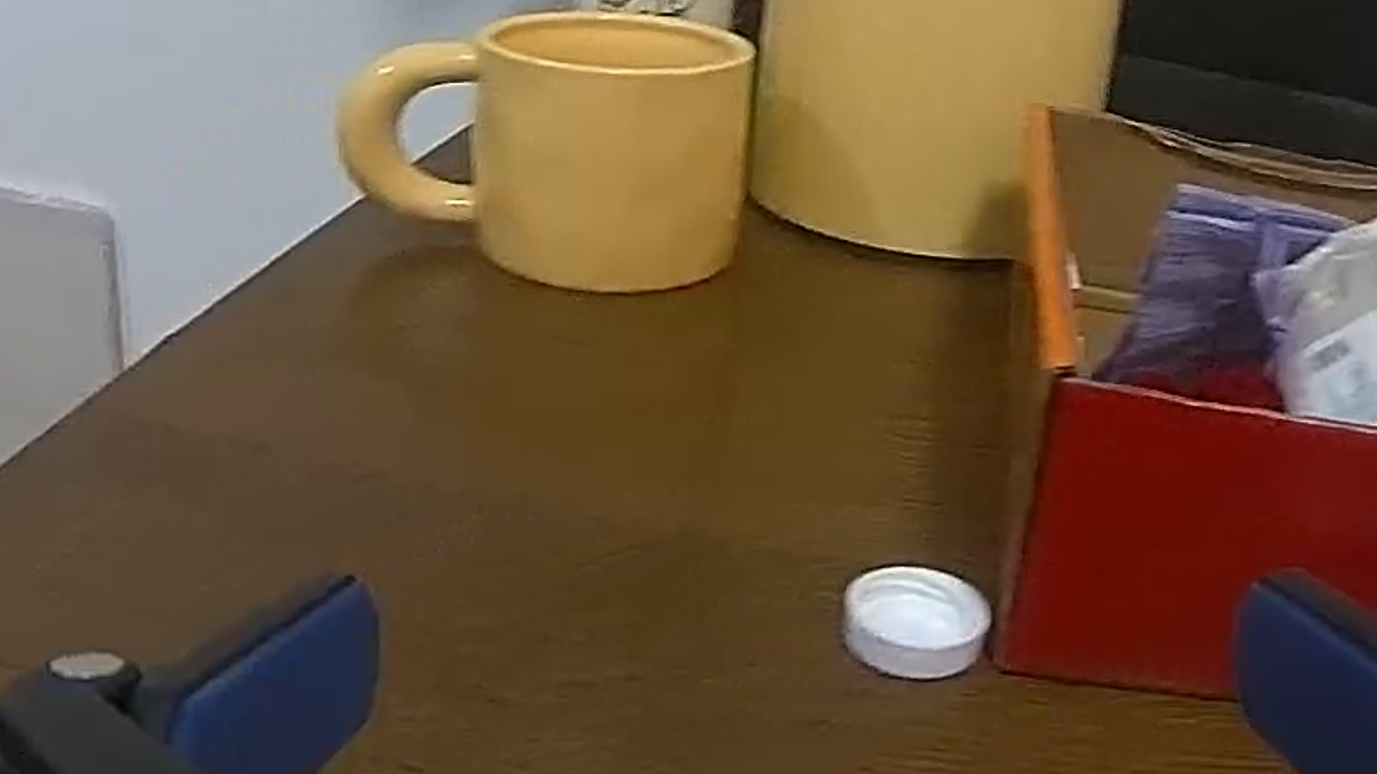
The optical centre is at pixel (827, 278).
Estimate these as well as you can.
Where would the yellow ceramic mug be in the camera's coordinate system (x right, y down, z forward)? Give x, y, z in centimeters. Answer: (-6.1, -3.9, 41.9)
